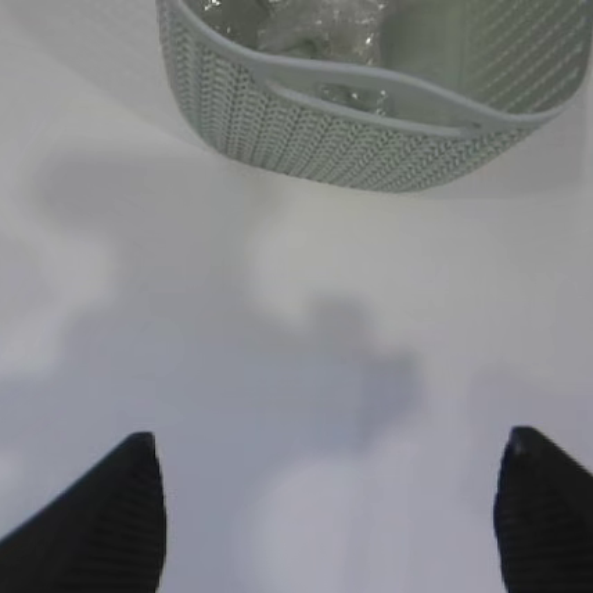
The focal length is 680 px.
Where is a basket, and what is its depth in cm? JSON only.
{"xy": [362, 139], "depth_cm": 23.4}
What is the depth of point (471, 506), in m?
0.273
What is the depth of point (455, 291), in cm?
29.7
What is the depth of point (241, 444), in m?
0.256
